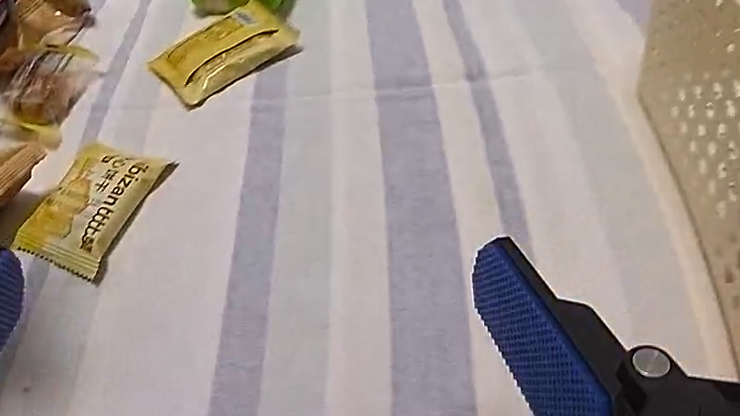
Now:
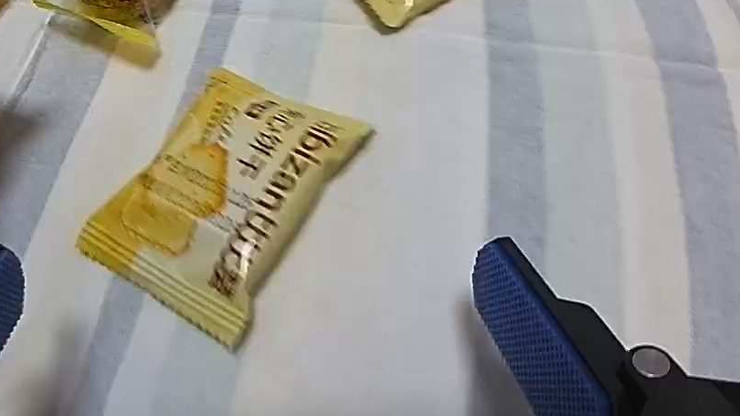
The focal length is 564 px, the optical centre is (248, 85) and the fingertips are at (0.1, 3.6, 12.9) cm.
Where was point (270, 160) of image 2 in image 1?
[111, 182]
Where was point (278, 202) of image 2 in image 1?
[114, 200]
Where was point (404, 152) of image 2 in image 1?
[192, 171]
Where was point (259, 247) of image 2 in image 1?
[102, 223]
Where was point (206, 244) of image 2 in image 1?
[77, 227]
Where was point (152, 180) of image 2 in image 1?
[52, 200]
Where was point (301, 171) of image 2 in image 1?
[127, 185]
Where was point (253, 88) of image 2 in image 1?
[110, 149]
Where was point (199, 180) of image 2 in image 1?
[75, 196]
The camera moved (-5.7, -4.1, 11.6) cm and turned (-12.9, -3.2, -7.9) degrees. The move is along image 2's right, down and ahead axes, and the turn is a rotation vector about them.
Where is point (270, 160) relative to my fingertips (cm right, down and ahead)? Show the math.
In image 1: (111, 182)
Lens distortion: small
With the camera's turn undone = (111, 182) rotated by (12.9, 3.2, 7.9) degrees = (142, 37)
Parallax in x = 142 - 270 = -128 px
Pixels from centre = 142 - 248 = -106 px
Depth = (focal length * move right - pixels from centre * move ahead) / parallax = (564 * (-5.7) - (-106) * 11.6) / (-128) = (-3214.8 - (-1229.6)) / (-128) = -1985.2 / (-128) = 15.5 cm
Right of the camera = (x - centre x) * depth / focal length = (270 - 248) * 15.5 / 564 = 0.6 cm
Down from the camera = (y - centre y) * depth / focal length = (160 - 85) * 15.5 / 564 = 2.1 cm
From the fingertips = (right, down, depth) - fingertips = (0.6, 2.1, 15.5) - (0.1, 3.6, 12.9) = (0.5, -1.5, 2.6) cm
Between the fingers? no
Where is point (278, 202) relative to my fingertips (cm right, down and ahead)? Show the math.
In image 1: (114, 200)
Lens distortion: small
With the camera's turn undone = (114, 200) rotated by (12.9, 3.2, 7.9) degrees = (143, 55)
Parallax in y = 55 - 202 = -147 px
Pixels from centre = 55 - 85 = -30 px
Depth = (focal length * move down - pixels from centre * move ahead) / parallax = (564 * (-4.1) - (-30) * 11.6) / (-147) = (-2312.4 - (-348)) / (-147) = -1964.4 / (-147) = 13.4 cm
Right of the camera = (x - centre x) * depth / focal length = (278 - 248) * 13.4 / 564 = 0.7 cm
Down from the camera = (y - centre y) * depth / focal length = (202 - 85) * 13.4 / 564 = 2.8 cm
From the fingertips = (right, down, depth) - fingertips = (0.7, 2.8, 13.4) - (0.1, 3.6, 12.9) = (0.6, -0.8, 0.5) cm
Between the fingers? maybe
